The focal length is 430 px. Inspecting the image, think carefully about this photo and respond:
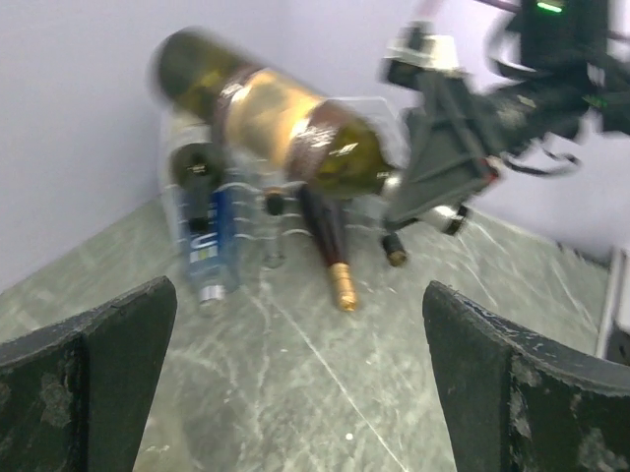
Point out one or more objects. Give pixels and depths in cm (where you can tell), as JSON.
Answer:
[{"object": "blue-labelled bottle", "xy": [204, 231]}, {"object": "gold-capped bottle", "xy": [332, 246], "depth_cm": 62.1}]

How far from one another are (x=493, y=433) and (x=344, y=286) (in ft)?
1.609

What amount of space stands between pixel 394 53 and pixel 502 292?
41.9 centimetres

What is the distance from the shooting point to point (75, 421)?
0.087 meters

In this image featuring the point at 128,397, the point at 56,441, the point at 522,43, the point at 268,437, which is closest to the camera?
the point at 56,441

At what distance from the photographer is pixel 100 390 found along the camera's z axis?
0.321ft

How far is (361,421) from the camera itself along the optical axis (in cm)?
48.1

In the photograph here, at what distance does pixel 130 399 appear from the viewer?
113 millimetres

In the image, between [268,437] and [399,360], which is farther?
[399,360]

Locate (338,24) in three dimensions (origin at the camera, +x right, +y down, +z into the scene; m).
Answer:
(0.043, -0.392, 0.784)

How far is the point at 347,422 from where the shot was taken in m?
0.479

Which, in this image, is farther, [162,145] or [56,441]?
[162,145]

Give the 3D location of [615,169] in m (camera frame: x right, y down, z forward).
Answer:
(0.473, -0.104, 0.662)

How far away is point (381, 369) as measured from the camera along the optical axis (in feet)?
1.744

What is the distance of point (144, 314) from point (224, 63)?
0.286 metres

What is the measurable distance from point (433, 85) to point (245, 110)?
15.1cm

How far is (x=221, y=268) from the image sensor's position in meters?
0.543

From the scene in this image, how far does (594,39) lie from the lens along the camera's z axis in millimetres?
309
